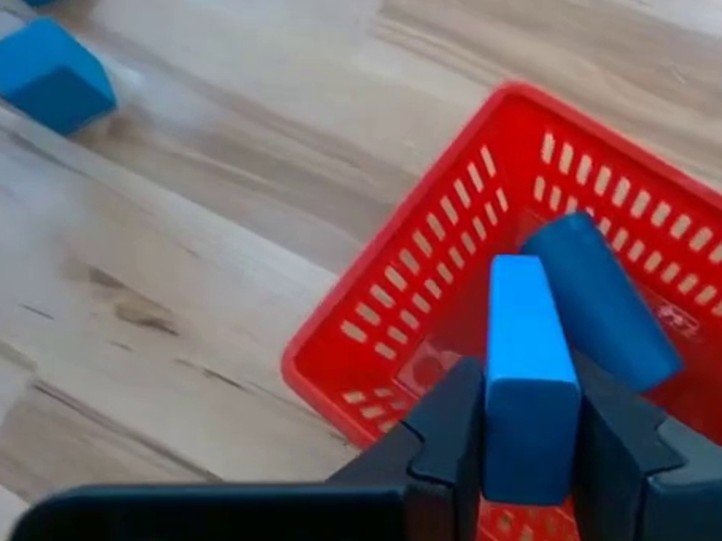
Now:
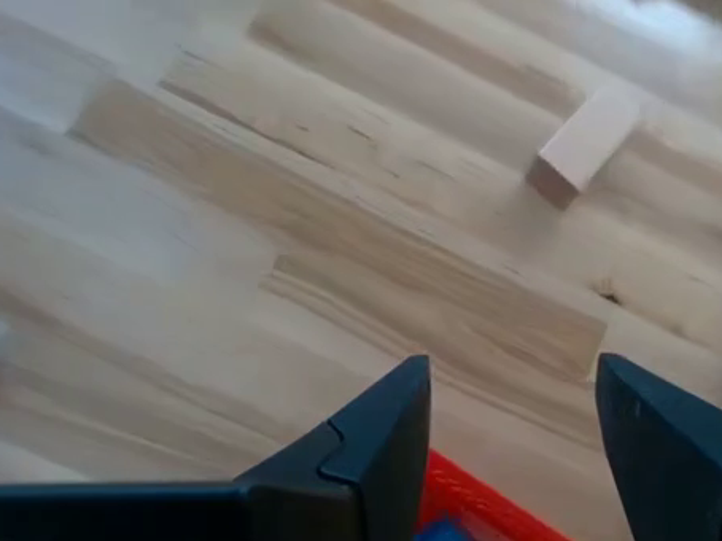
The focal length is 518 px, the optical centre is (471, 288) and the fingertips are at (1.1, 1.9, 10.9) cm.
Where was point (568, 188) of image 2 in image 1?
out of view
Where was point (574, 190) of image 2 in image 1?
out of view
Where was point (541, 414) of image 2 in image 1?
[682, 153]
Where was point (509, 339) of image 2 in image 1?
[642, 75]
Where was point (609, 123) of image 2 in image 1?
out of view
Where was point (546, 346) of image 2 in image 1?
[689, 80]
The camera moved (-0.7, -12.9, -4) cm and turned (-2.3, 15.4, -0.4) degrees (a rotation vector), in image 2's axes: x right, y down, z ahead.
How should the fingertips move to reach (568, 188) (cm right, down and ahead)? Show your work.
In image 1: out of view, so can't triangulate
Depth ≈ 26.8 cm
Right of the camera = (x − centre x) × depth ÷ focal length = (568 − 471) × 26.8 ÷ 518 = 5.0 cm
Down from the camera = (y − centre y) × depth ÷ focal length = (188 − 288) × 26.8 ÷ 518 = -5.2 cm
From the fingertips = (right, down, depth) − fingertips = (5.0, -5.2, 26.8) − (1.1, 1.9, 10.9) = (3.9, -7.1, 15.9) cm
Would the fingertips close on that exact spot? no
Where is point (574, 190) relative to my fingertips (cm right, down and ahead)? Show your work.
In image 1: out of view, so can't triangulate
Depth ≈ 26.4 cm
Right of the camera = (x − centre x) × depth ÷ focal length = (574 − 471) × 26.4 ÷ 518 = 5.2 cm
Down from the camera = (y − centre y) × depth ÷ focal length = (190 − 288) × 26.4 ÷ 518 = -5.0 cm
From the fingertips = (right, down, depth) − fingertips = (5.2, -5.0, 26.4) − (1.1, 1.9, 10.9) = (4.1, -6.9, 15.5) cm
Would the fingertips close on that exact spot? no
